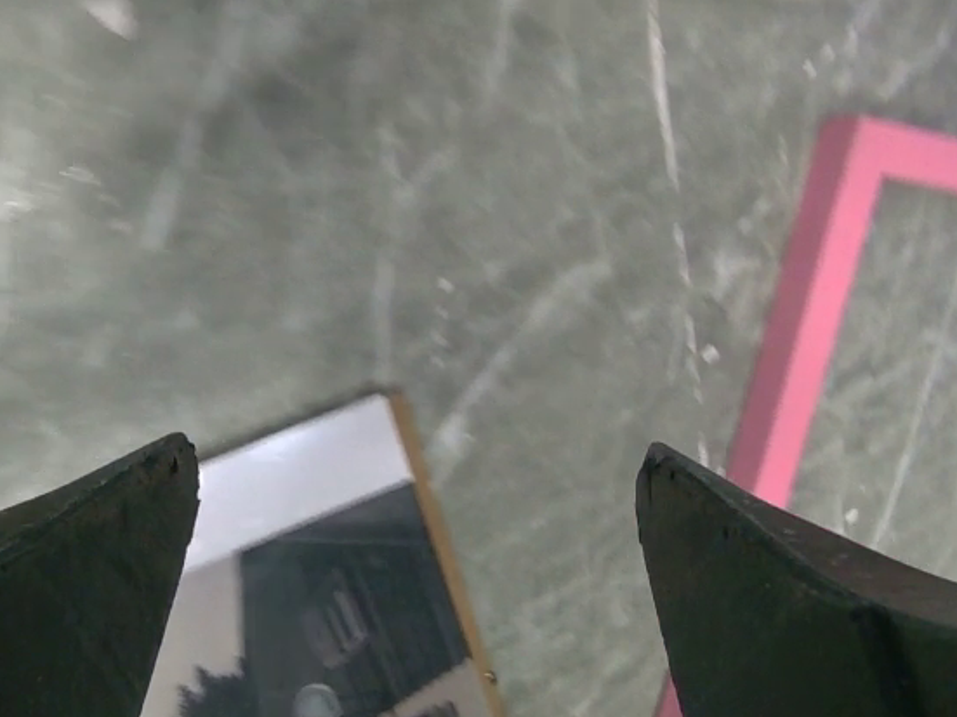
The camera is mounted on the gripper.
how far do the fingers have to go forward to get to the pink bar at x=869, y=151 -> Approx. 17.6 centimeters
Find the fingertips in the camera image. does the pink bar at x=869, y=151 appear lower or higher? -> Higher
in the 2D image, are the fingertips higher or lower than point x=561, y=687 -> Higher
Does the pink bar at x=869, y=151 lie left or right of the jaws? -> Right
